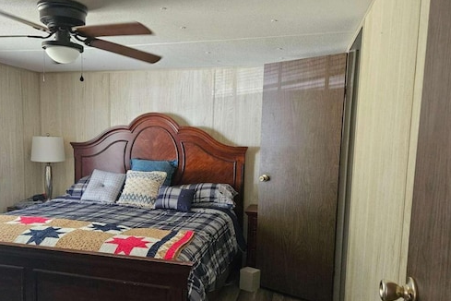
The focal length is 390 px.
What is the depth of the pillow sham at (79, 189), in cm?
448.4
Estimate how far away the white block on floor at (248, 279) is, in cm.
371.1
